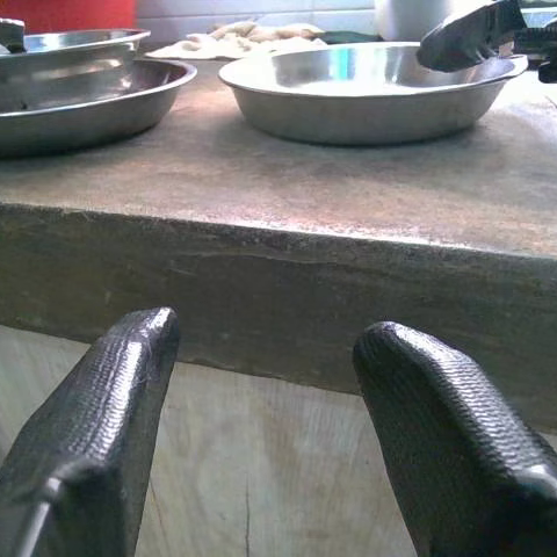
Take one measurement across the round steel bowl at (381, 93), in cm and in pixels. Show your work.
Real size ≈ 13.1 cm
Edges: (234, 93), (498, 93)
Size in pixels = 498 - 234 = 264 px
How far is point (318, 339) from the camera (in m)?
0.18
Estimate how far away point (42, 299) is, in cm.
22.9
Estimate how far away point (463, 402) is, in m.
0.07
